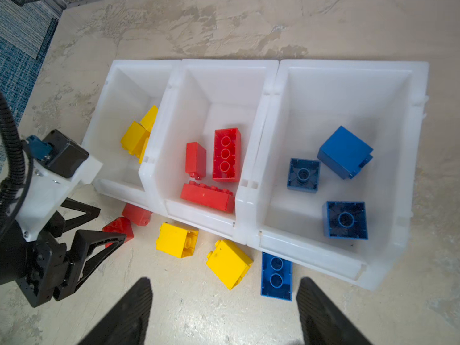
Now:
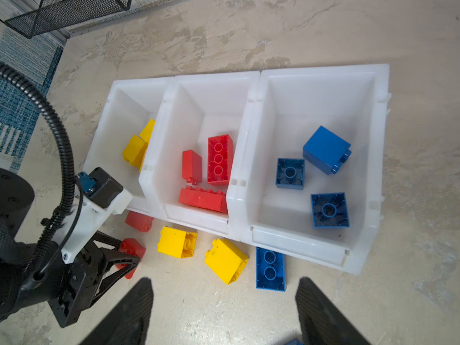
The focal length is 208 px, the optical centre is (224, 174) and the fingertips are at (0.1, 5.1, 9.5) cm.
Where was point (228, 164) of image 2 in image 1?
[236, 161]
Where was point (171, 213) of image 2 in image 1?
[172, 209]
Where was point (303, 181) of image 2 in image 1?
[317, 185]
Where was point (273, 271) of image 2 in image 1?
[279, 279]
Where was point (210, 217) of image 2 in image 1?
[214, 217]
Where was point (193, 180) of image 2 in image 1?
[197, 175]
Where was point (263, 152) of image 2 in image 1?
[276, 151]
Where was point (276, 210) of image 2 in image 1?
[286, 213]
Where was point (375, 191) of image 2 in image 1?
[404, 205]
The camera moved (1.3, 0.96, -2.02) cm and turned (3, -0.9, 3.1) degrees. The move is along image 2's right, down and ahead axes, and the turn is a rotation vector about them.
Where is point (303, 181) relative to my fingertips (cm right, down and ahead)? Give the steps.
In image 1: (317, 185)
Lens distortion: small
With the camera's turn undone = (317, 185) rotated by (-3, 0.9, -3.1) degrees = (322, 191)
Disparity in x = 322 - 303 = 19 px
Pixels from centre = 322 - 224 = 98 px
Depth = (focal length * move right - pixels from centre * move ahead) / disparity = (208 * 1.3 - 98 * (-2.02)) / 19 = (270.4 - (-197.96)) / 19 = 468.36 / 19 = 24.7 cm
Right of the camera = (x - centre x) * depth / focal length = (303 - 224) * 24.7 / 208 = 9.4 cm
Down from the camera = (y - centre y) * depth / focal length = (181 - 174) * 24.7 / 208 = 0.8 cm
From the fingertips = (right, down, depth) - fingertips = (9.4, 0.8, 24.7) - (0.1, 5.1, 9.5) = (9.3, -4.3, 15.2) cm
Between the fingers? no
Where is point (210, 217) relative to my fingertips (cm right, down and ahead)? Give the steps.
In image 1: (214, 217)
Lens distortion: small
With the camera's turn undone = (214, 217) rotated by (-3, 0.9, -3.1) degrees = (220, 229)
Disparity in y = 229 - 217 = 12 px
Pixels from centre = 229 - 174 = 55 px
Depth = (focal length * move down - pixels from centre * move ahead) / disparity = (208 * 0.96 - 55 * (-2.02)) / 12 = (199.68 - (-111.1)) / 12 = 310.78 / 12 = 25.9 cm
Right of the camera ≈ -1.8 cm
Down from the camera ≈ 5.0 cm
From the fingertips = (right, down, depth) - fingertips = (-1.8, 5.0, 25.9) - (0.1, 5.1, 9.5) = (-1.9, -0.1, 16.4) cm
Between the fingers? no
